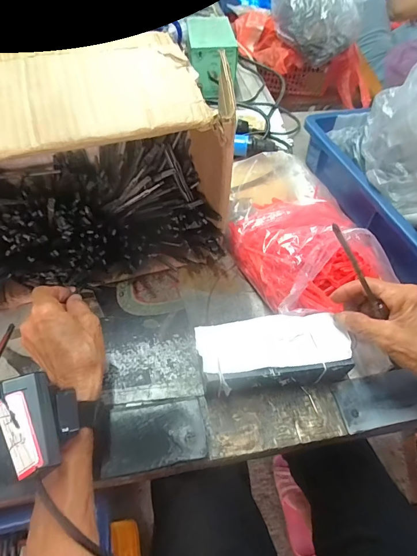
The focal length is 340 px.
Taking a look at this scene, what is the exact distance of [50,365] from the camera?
0.296 metres

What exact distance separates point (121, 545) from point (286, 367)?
512 mm

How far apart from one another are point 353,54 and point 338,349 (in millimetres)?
834

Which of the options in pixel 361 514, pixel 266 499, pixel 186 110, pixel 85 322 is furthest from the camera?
pixel 266 499

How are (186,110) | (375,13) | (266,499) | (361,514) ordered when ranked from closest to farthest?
1. (186,110)
2. (361,514)
3. (266,499)
4. (375,13)

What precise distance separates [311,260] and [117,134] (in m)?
0.232

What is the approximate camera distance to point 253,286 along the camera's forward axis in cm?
43.6

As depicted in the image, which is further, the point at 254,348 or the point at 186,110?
the point at 254,348

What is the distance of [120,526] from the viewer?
621mm

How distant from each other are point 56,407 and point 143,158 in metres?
0.281

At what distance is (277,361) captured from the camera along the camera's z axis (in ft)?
1.114

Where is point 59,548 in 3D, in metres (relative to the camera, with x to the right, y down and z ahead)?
(-0.100, 0.181, 0.229)

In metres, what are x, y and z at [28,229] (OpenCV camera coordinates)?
(-0.199, -0.053, 0.380)

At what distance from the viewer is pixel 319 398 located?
1.193 ft

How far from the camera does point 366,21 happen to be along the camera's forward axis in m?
1.192

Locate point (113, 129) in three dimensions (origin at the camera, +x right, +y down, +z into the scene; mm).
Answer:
(-74, -117, 270)

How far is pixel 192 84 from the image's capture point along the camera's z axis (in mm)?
297

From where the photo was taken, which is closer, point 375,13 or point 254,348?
point 254,348

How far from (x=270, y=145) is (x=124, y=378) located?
0.428m

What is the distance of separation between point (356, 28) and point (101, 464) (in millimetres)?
984

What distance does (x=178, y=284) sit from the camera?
0.443 metres

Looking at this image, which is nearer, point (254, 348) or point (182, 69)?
point (182, 69)

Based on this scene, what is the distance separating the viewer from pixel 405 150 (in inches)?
16.41
